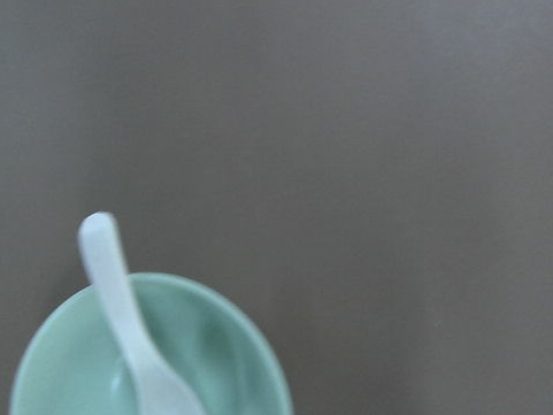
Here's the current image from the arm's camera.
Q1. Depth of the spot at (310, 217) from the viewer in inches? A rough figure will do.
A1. The spot at (310, 217) sits about 11 inches away.

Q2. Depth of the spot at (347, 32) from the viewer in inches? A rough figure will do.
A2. The spot at (347, 32) sits about 12 inches away.

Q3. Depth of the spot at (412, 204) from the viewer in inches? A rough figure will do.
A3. The spot at (412, 204) sits about 11 inches away.

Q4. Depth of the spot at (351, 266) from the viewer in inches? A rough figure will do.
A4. The spot at (351, 266) sits about 11 inches away.

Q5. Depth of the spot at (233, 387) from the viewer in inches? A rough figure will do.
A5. The spot at (233, 387) sits about 11 inches away.

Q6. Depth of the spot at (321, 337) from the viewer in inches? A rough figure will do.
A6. The spot at (321, 337) sits about 11 inches away.

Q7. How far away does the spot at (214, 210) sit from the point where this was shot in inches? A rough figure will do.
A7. About 12 inches.

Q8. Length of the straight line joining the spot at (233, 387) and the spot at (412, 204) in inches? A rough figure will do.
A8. 5 inches or so.

